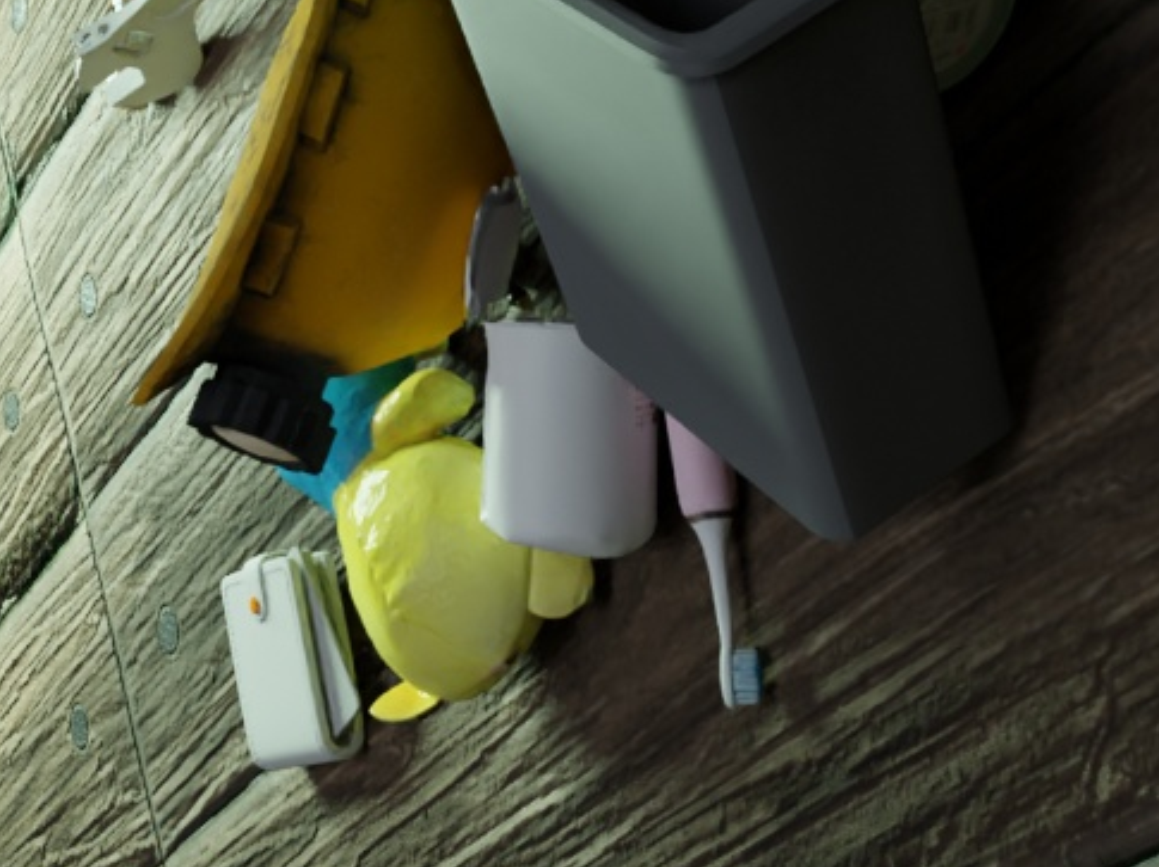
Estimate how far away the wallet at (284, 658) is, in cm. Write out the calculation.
Edges: (274, 552), (312, 766)
Actual span ≈ 12.1 cm
Apparent span = √((312 − 274)² + (766 − 552)²) = 217 px
Focal length ≈ 2190 px
Depth = focal length × actual span / apparent span = 2190 × 12.1 / 217 = 122.1 cm
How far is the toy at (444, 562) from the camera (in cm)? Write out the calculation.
Edges: (371, 409), (530, 645)
Actual span ≈ 14.1 cm
Apparent span = √((530 − 371)² + (645 − 409)²) = 285 px
Depth = focal length × actual span / apparent span = 2190 × 14.1 / 285 = 108.3 cm
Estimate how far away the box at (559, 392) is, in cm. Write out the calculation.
Edges: (514, 178), (543, 551)
Actual span ≈ 16.5 cm
Apparent span = √((543 − 514)² + (551 − 178)²) = 374 px
Depth = focal length × actual span / apparent span = 2190 × 16.5 / 374 = 96.6 cm
